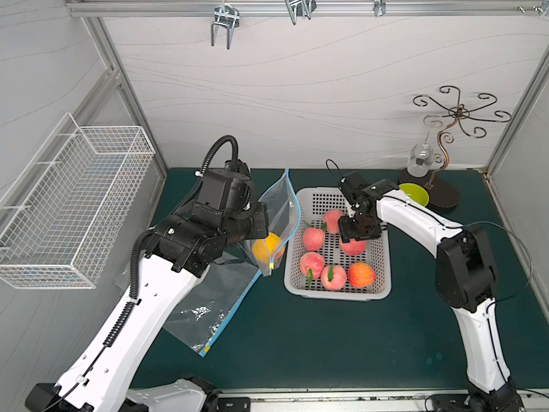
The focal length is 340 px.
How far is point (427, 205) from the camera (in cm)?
108.5
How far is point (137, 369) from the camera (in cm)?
43.0
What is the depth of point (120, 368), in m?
0.39
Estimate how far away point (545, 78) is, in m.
0.97
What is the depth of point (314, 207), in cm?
107.7
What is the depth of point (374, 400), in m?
0.78
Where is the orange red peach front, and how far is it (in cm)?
(361, 275), 90.3 cm
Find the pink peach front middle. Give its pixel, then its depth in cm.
(334, 277), 89.1 cm
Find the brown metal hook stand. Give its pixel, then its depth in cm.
(440, 191), 114.9 cm
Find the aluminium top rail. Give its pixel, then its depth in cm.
(520, 6), 80.1 cm
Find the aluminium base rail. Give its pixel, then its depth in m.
(366, 410), 0.765 m
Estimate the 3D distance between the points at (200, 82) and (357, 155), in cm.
56.2
